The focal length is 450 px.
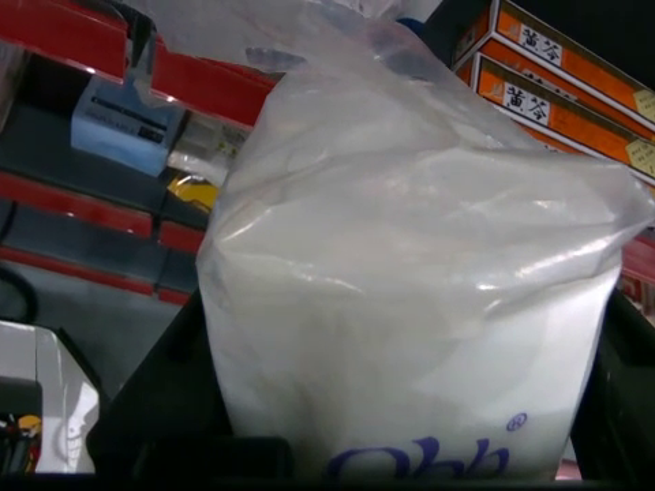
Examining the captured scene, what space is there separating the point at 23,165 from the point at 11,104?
0.266 feet

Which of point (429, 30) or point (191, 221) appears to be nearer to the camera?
point (429, 30)

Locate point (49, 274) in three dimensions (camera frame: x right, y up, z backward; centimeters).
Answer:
(-58.6, -6.2, -98.8)

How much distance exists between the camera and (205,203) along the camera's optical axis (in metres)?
0.665

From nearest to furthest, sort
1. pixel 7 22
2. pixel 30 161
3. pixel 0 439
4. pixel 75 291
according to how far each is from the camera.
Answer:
pixel 7 22 → pixel 30 161 → pixel 0 439 → pixel 75 291

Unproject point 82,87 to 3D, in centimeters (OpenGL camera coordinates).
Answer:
(-33.8, 21.8, -64.2)

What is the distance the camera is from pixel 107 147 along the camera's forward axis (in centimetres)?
62.3

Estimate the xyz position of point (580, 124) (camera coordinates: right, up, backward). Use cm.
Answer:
(17.2, 8.2, -29.0)

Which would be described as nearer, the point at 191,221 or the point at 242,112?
the point at 242,112

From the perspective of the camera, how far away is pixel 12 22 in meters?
0.263

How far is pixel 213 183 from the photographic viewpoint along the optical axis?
2.143ft

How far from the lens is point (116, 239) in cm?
98.1

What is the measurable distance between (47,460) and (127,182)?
0.547 meters

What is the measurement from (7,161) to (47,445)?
52.0 centimetres

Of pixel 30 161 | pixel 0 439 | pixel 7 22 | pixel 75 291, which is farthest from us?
pixel 75 291

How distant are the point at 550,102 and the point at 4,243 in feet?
3.314

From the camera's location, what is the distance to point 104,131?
60.9 cm

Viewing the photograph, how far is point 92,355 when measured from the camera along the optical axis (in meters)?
0.991

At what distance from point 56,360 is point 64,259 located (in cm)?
21.1

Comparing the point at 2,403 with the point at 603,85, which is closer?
the point at 603,85

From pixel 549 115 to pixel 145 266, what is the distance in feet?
2.960

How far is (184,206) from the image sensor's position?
66.4 cm

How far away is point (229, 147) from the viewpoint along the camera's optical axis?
0.656 metres
